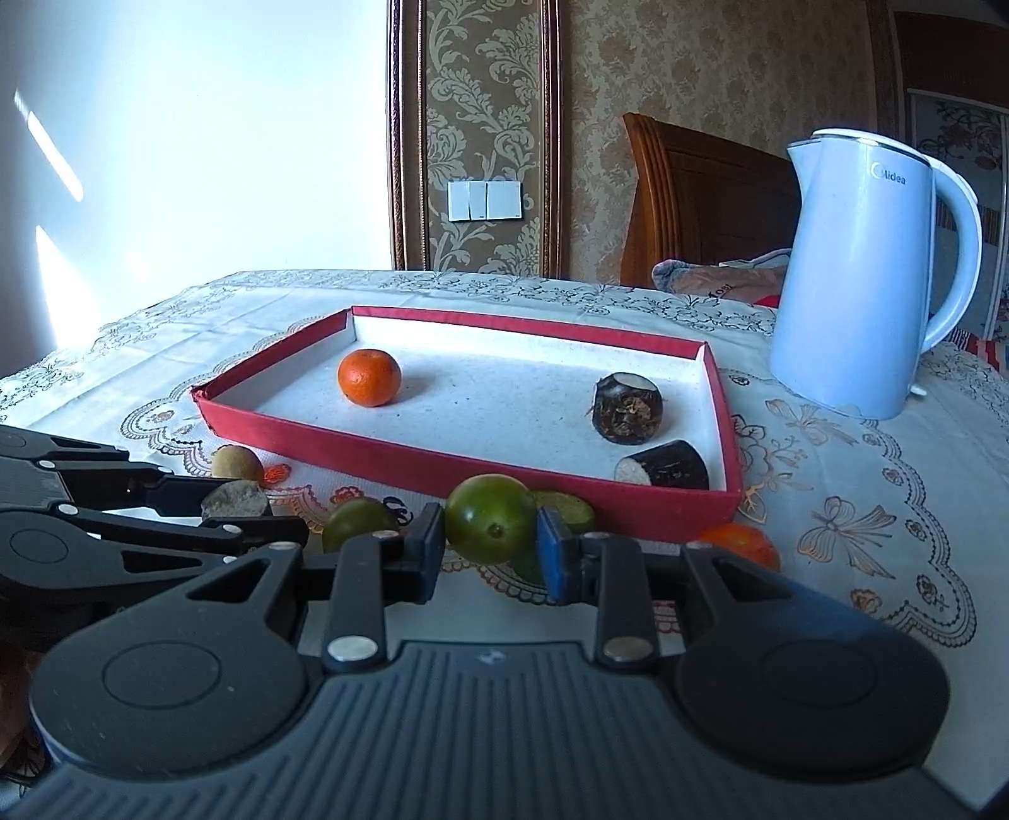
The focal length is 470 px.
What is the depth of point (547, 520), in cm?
12.0
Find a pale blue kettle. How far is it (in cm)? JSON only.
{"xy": [852, 331], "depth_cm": 29.3}
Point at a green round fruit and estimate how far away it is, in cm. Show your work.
Position in the image: (492, 511)
Opposite edges: (490, 474), (490, 564)
Span in pixels = 564 - 474 = 90 px
Physical span ≈ 2.8 cm
Depth = focal length · physical span / span in pixels = 470 · 2.8 / 90 = 14.6 cm
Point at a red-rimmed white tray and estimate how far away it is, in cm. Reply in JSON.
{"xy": [495, 394], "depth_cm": 33.6}
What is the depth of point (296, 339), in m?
0.369
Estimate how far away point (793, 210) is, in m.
1.380
